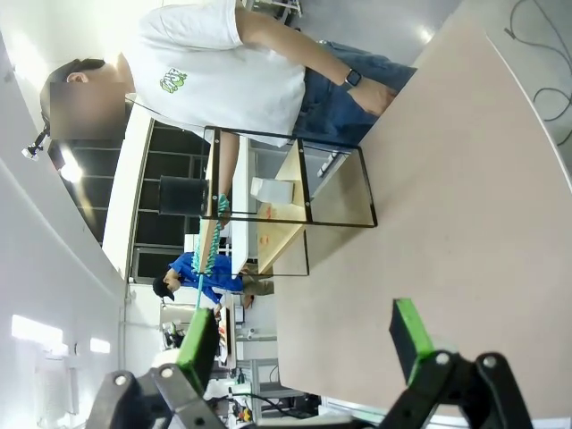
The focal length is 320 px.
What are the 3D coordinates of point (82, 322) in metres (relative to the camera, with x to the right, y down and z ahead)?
(-2.462, 1.221, 3.182)

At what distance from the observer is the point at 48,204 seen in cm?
232.8

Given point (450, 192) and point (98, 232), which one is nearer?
point (450, 192)

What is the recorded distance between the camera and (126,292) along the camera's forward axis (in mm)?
5248

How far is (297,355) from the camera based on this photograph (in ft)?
3.40

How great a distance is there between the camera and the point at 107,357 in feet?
13.30

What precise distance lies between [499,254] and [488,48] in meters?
0.30

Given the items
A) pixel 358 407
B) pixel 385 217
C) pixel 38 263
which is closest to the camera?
pixel 385 217

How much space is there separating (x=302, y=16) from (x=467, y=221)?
4258mm

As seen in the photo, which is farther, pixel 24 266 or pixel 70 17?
pixel 70 17

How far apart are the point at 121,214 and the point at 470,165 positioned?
18.941 feet

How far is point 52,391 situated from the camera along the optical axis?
82.95 inches

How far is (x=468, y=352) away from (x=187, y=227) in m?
5.71

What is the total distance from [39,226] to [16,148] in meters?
0.79

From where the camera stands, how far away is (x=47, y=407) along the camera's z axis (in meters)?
1.94

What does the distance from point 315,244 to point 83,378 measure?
370.8 cm

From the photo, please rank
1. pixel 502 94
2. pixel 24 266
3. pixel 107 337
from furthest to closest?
1. pixel 107 337
2. pixel 24 266
3. pixel 502 94

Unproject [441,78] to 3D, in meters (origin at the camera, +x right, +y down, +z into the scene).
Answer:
(0.264, -0.244, 0.467)

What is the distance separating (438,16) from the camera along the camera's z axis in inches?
55.80

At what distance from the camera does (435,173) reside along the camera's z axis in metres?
0.49

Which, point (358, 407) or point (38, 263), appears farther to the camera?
point (38, 263)

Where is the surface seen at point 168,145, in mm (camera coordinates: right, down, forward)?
(-2301, -1472, 5832)

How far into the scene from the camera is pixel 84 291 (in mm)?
3308
